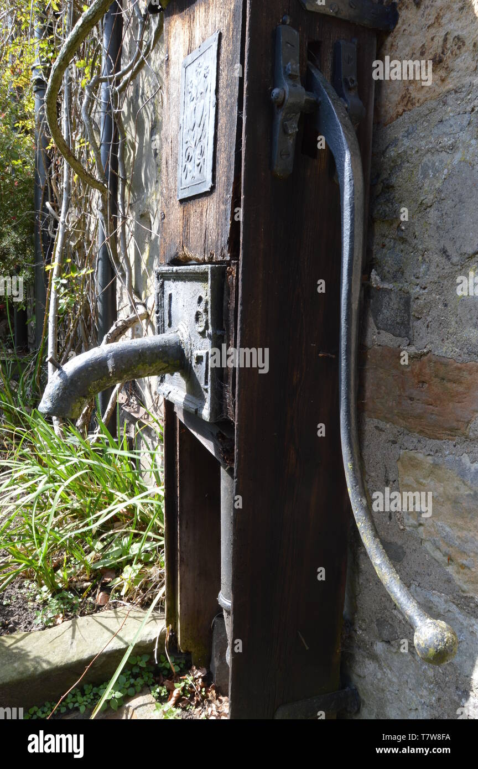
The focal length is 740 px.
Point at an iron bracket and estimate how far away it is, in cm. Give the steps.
Pixel: (287, 100)
Edges: (284, 177), (290, 27)
Apparent size = √((290 - 284)² + (177 - 27)²) = 150 px
Physical size ≈ 21.1 cm
Depth = focal length · physical size / apparent size = 740 · 21.1 / 150 = 104.1 cm
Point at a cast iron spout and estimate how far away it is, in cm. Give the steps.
Pixel: (109, 370)
Edges: (39, 406), (180, 341)
Apparent size = √((180 - 39)² + (406 - 341)²) = 155 px
Physical size ≈ 24.8 cm
Depth = focal length · physical size / apparent size = 740 · 24.8 / 155 = 118.4 cm
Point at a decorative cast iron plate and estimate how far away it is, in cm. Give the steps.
Pixel: (197, 119)
Edges: (191, 196), (205, 41)
Apparent size = √((205 - 191)² + (196 - 41)²) = 156 px
Physical size ≈ 25.1 cm
Depth = focal length · physical size / apparent size = 740 · 25.1 / 156 = 119.1 cm
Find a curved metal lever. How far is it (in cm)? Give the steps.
Pixel: (353, 244)
Edges: (316, 68), (422, 659)
Apparent size = √((422 - 316)² + (659 - 68)²) = 600 px
Physical size ≈ 81.3 cm
Depth = focal length · physical size / apparent size = 740 · 81.3 / 600 = 100.3 cm
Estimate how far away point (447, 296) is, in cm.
105.2
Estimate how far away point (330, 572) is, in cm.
121.1
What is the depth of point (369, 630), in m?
1.220
